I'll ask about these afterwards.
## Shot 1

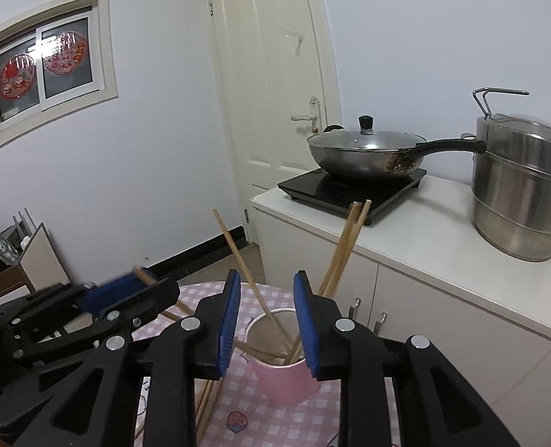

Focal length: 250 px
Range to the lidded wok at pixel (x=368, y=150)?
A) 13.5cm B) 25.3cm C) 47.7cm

C

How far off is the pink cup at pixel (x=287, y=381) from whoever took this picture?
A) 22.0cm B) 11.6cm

A

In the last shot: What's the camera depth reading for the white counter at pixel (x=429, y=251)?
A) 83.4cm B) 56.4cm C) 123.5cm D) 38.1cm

D

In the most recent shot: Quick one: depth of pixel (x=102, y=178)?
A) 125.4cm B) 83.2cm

A

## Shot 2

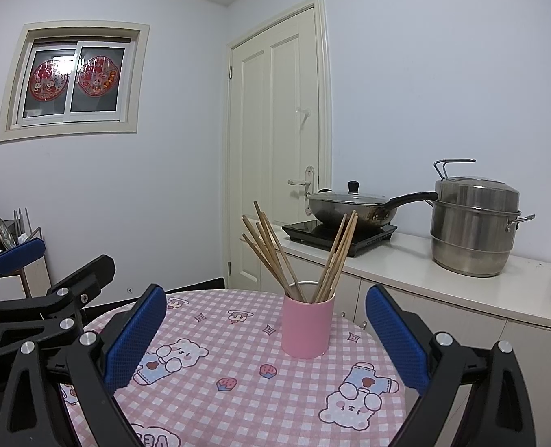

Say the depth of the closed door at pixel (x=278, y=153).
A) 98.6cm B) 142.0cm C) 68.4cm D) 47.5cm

B

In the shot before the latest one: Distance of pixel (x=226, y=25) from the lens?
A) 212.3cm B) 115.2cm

B

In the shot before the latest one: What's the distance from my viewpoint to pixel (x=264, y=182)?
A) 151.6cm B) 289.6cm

A

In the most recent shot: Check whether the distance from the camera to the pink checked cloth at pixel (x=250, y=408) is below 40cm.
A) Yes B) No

A

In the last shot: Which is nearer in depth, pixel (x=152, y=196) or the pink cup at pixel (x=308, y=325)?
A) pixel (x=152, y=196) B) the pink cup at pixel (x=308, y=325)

B

